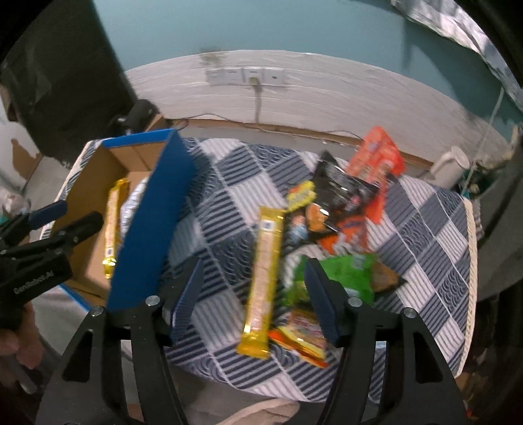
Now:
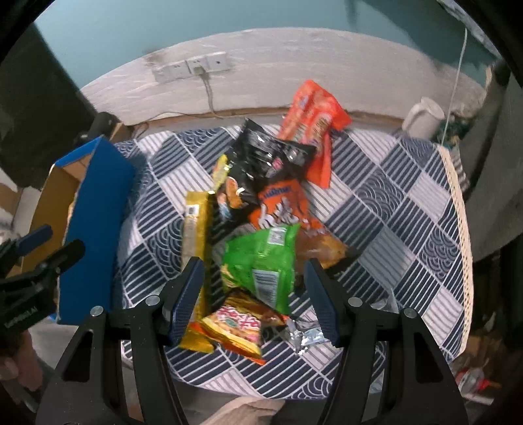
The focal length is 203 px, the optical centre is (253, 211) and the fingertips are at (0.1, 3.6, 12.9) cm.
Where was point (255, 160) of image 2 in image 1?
[329, 190]
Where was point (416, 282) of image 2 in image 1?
[432, 311]
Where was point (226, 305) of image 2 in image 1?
[300, 316]
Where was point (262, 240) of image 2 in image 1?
[347, 263]
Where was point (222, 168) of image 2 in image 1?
[306, 192]
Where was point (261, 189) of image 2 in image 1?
[341, 220]
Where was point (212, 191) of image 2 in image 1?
[285, 210]
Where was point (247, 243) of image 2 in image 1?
[333, 265]
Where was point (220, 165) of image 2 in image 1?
[303, 189]
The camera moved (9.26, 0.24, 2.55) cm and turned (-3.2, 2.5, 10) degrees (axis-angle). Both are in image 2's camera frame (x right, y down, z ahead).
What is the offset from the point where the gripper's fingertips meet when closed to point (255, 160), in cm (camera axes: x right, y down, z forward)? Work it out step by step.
Match in image 1: (329, 190)
Lens distortion: too large to triangulate
Depth by eye ≈ 24.8 cm
Right of the camera ≈ 0.2 cm
Down from the camera ≈ -6.5 cm
From the fingertips = (right, down, depth) − fingertips = (0.2, -6.5, 24.8) − (0.1, 3.6, 12.9) = (0.1, -10.1, 11.9) cm
If I closed now, would that point be between the fingertips? no
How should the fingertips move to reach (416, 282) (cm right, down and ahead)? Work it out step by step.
Match in image 1: (432, 311)
Lens distortion: too large to triangulate
Depth by eye ≈ 21.1 cm
Right of the camera ≈ 24.0 cm
Down from the camera ≈ 10.5 cm
From the fingertips = (right, down, depth) − fingertips = (24.0, 10.5, 21.1) − (0.1, 3.6, 12.9) = (23.9, 6.9, 8.2) cm
If I closed now, would that point be between the fingertips? no
